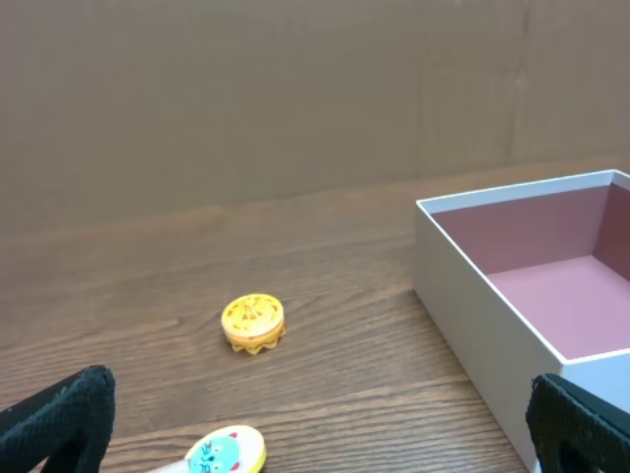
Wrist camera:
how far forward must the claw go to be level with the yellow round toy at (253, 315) 21.4 centimetres
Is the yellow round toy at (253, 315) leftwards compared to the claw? yes
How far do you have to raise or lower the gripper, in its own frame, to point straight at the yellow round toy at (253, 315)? down by 13.8 centimetres
